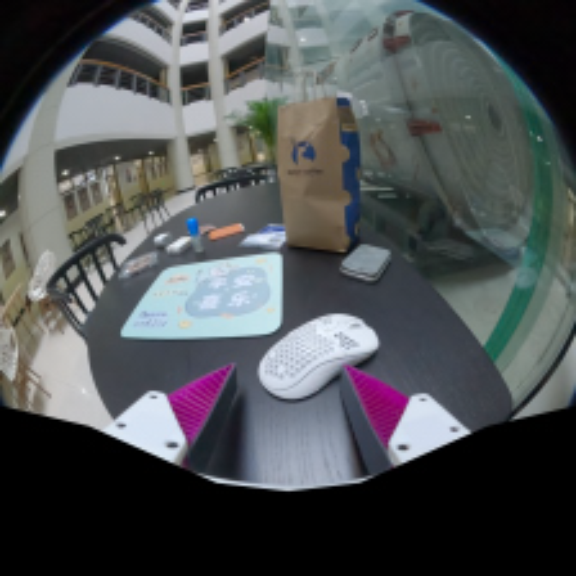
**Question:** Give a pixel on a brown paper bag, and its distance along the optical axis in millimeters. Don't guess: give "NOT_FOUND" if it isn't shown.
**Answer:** (x=317, y=173), 337 millimetres

